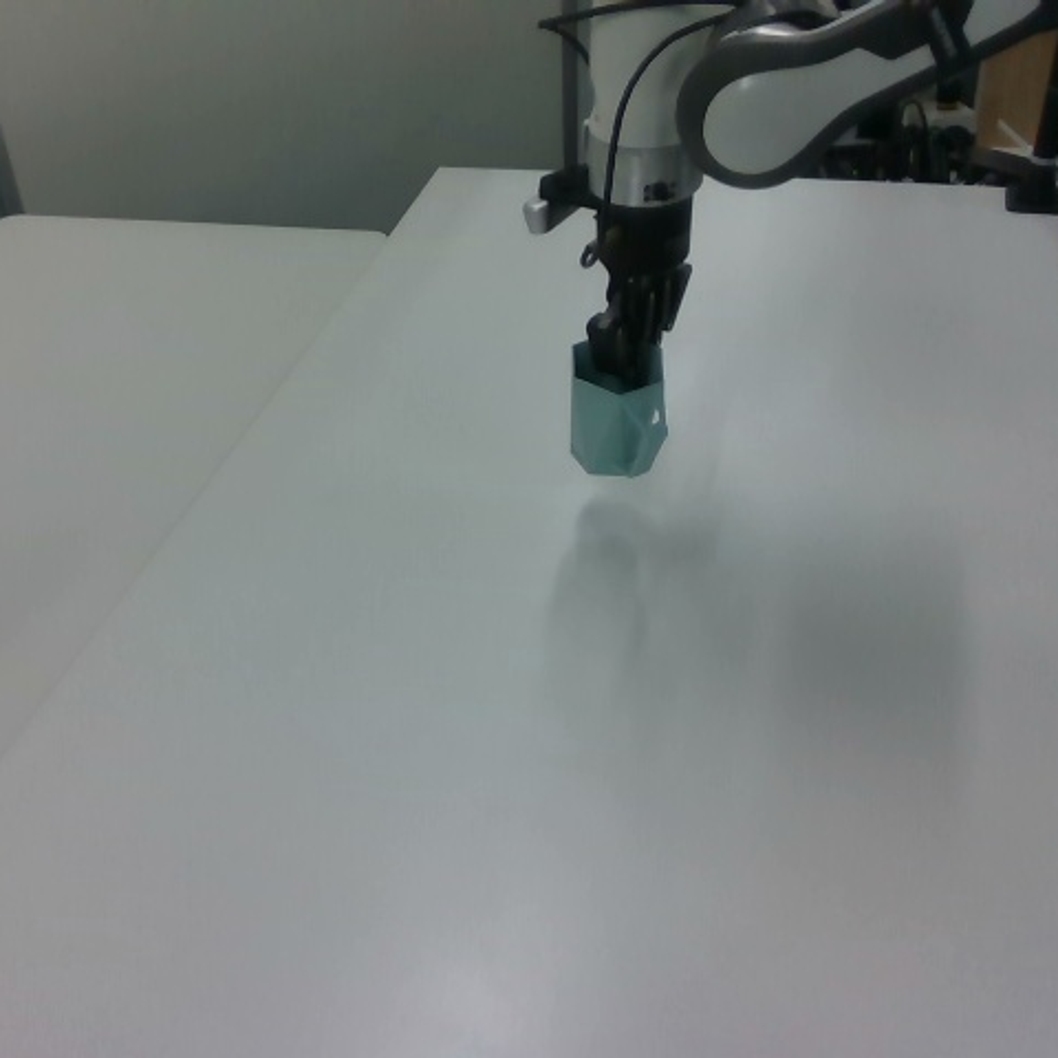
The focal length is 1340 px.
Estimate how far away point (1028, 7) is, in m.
0.808
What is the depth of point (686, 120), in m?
0.902
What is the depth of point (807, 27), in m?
0.904
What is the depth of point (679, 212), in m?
1.042
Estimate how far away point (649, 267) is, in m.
1.060
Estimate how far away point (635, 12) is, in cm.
93.6
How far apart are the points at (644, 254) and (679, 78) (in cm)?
14.2
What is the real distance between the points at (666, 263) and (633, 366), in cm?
10.8
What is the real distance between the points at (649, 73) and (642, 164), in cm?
6.8
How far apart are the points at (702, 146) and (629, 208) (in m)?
0.145
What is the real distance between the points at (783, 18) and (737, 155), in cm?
10.6
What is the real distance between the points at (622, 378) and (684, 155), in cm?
21.4
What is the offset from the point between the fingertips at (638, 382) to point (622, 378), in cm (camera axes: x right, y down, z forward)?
-1.7, -0.2, -1.8
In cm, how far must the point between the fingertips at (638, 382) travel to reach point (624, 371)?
2.9
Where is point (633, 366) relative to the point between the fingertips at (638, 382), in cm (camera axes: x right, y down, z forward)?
-1.0, -1.0, -3.2
